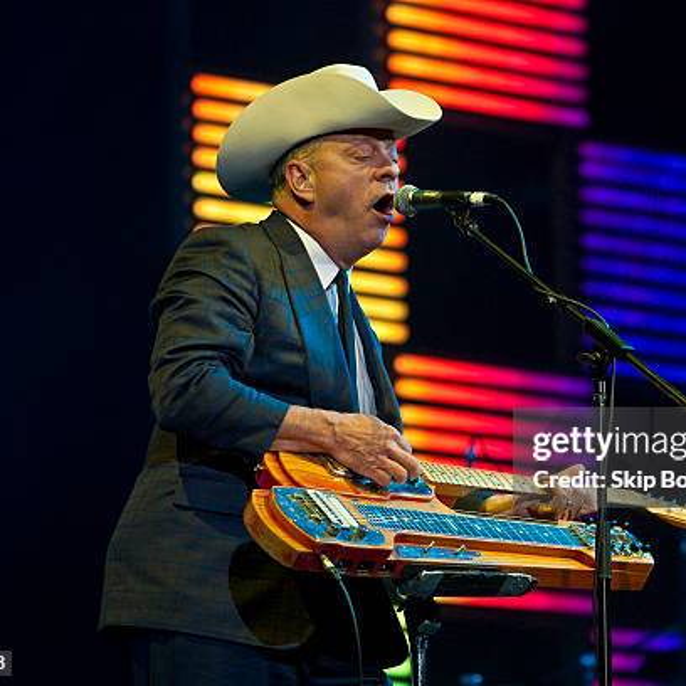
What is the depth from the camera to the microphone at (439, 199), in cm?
758.2
